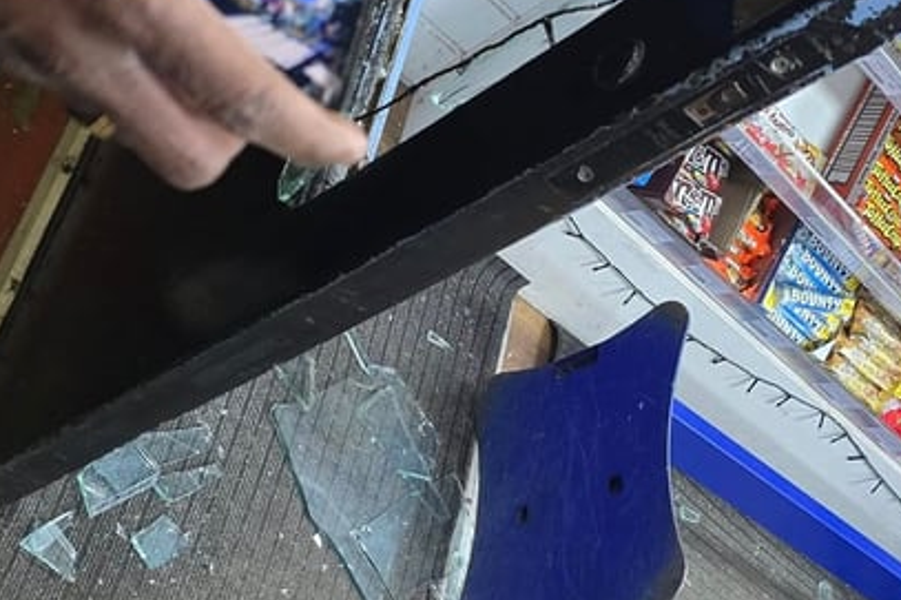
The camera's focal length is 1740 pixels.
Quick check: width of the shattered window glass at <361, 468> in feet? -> ~0.5 feet
